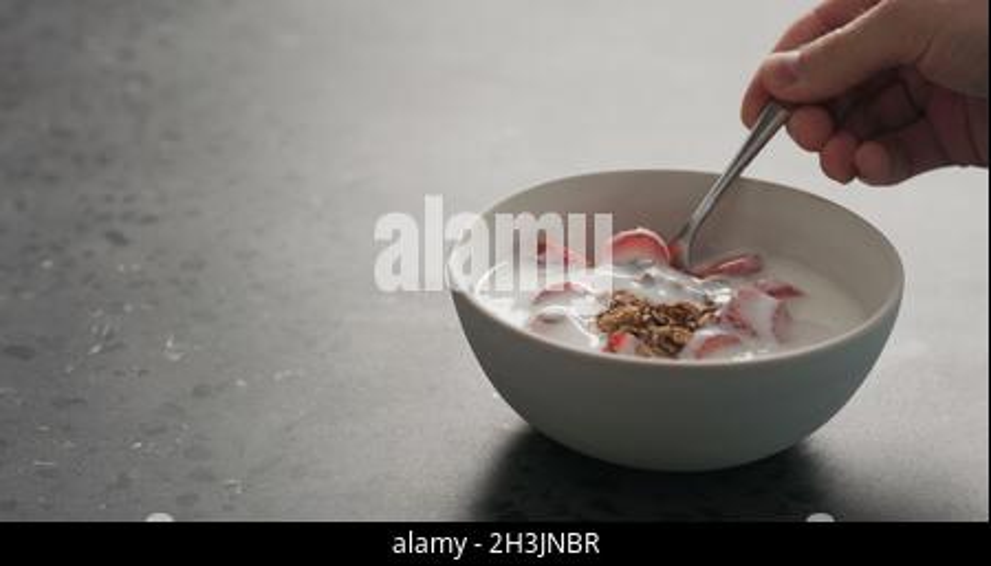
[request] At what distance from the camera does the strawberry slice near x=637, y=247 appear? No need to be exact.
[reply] approx. 0.75 m
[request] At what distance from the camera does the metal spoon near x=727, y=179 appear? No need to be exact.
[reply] approx. 0.75 m
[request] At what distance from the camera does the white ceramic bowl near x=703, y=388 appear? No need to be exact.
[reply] approx. 0.63 m
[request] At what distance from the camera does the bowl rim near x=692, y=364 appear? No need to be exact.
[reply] approx. 0.62 m
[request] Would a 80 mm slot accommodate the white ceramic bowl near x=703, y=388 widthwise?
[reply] nope
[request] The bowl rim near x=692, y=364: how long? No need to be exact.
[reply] approx. 0.15 m
